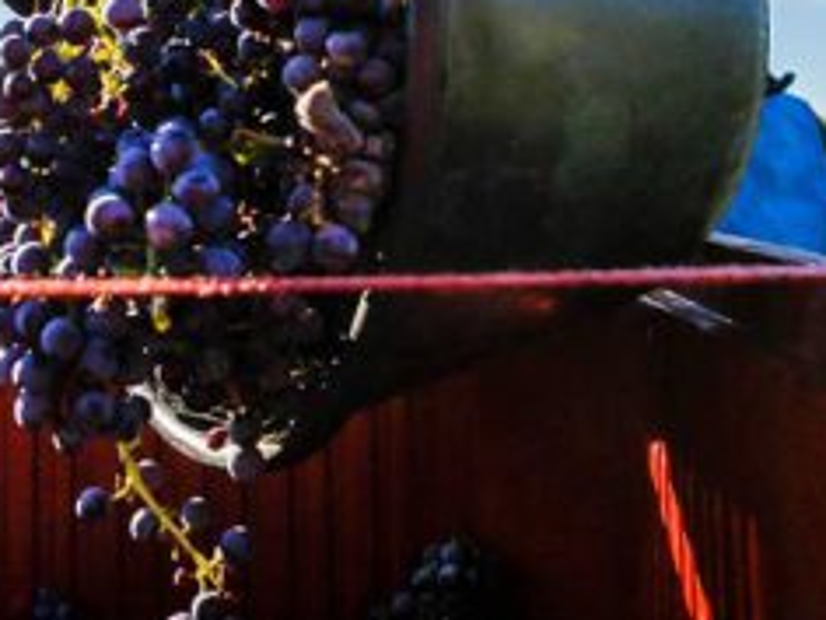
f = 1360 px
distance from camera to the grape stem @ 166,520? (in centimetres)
44.8 cm.

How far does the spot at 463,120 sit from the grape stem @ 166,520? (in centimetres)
16.5 cm.

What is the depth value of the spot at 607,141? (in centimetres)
44.5 cm.

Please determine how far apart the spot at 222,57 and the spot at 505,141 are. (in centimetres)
10.4 cm.

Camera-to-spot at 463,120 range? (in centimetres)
40.7 cm.

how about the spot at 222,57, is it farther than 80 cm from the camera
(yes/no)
No.

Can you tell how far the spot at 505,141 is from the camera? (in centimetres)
41.8 cm.

